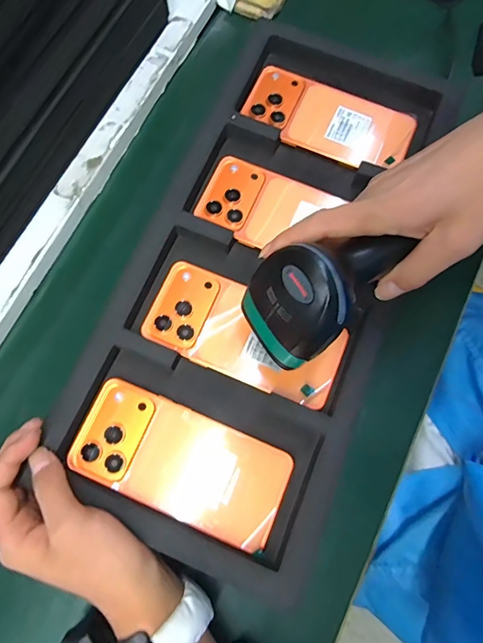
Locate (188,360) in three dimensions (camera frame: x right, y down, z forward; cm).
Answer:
(-4.4, 3.2, 34.3)

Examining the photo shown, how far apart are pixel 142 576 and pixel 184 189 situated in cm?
31.1

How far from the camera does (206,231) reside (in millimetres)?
361

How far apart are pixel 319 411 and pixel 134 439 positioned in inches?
5.79

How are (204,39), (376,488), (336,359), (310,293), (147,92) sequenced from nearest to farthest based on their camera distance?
1. (310,293)
2. (336,359)
3. (376,488)
4. (147,92)
5. (204,39)

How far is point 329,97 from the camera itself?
415 mm

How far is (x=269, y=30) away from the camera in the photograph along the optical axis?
42.9 centimetres

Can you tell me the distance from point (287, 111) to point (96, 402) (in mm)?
323

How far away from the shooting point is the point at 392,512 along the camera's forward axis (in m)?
0.467

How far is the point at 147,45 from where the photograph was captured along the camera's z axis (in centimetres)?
48.9

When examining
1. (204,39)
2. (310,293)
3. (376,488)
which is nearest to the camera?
(310,293)

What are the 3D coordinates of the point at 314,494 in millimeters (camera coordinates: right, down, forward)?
(56, 133, 319)

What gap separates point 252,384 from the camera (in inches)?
13.34

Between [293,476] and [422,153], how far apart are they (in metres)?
0.247

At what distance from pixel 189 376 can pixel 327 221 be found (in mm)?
166

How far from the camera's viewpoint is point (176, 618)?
11.02 inches

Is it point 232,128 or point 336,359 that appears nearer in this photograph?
point 336,359

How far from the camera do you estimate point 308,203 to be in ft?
1.253

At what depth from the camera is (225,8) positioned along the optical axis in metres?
0.504

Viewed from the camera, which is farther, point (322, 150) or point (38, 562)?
point (322, 150)

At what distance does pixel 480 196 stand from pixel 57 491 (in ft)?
1.085

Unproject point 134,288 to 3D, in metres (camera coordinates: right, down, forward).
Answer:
(-0.090, -0.028, 0.352)

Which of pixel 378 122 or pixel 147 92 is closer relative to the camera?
pixel 378 122
